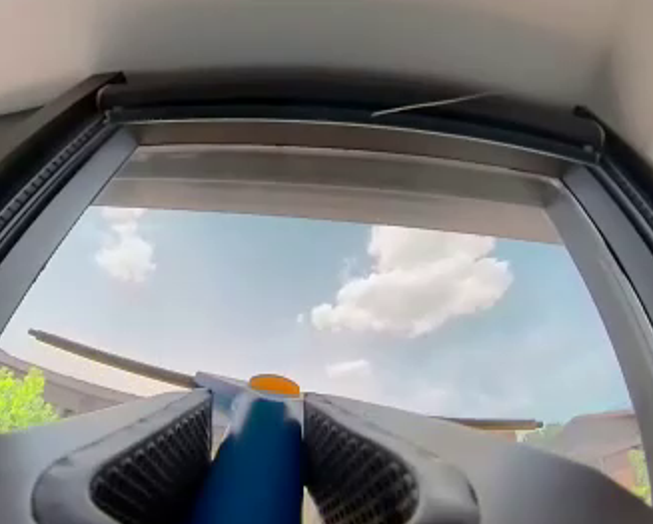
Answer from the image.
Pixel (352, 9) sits 36.8 centimetres from the camera.
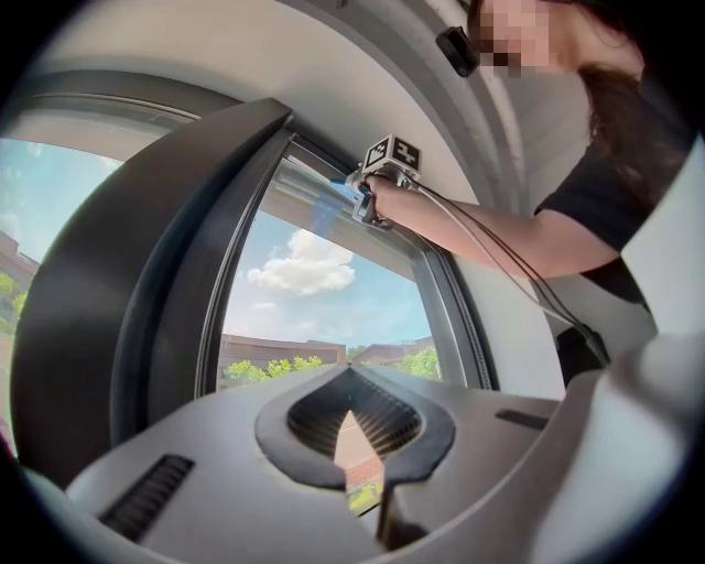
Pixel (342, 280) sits 50.1 centimetres from the camera.
